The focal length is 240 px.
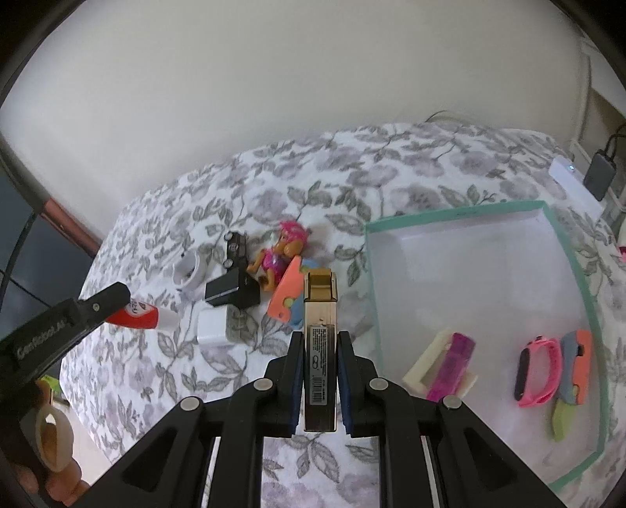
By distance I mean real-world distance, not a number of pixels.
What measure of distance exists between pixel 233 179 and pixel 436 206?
35.4 cm

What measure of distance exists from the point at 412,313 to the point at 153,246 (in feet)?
1.567

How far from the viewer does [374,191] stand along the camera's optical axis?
28.6 centimetres

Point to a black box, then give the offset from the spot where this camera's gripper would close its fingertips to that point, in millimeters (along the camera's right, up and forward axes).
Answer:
(231, 291), offset (-87, 20, 100)

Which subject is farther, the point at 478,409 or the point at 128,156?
the point at 128,156

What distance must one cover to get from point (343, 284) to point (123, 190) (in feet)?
2.973

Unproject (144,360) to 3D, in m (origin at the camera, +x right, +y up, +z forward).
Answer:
(-0.255, -0.126, 0.273)

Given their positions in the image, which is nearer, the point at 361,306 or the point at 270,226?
the point at 361,306

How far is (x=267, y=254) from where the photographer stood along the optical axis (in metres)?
0.258

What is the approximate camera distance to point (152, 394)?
0.242 metres

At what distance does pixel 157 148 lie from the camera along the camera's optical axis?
48.6cm

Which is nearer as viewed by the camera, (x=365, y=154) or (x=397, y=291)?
(x=397, y=291)

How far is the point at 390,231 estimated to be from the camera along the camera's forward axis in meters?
0.234

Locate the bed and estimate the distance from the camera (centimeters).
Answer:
(352, 172), 31.5 centimeters

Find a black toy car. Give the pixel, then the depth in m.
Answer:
[236, 250], 0.276 m

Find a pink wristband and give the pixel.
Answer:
(538, 371)

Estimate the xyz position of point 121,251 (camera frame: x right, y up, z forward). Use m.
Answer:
(-0.505, 0.062, 0.468)

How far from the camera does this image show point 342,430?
6.81 inches

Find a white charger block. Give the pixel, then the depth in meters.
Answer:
(213, 326), 0.232 meters

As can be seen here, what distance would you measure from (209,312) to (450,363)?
23.3 centimetres

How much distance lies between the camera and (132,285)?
37.3cm

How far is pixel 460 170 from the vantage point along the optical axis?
0.263 metres

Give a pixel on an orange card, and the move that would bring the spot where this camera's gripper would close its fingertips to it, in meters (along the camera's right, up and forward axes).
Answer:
(288, 293), offset (-0.029, 0.019, 0.102)
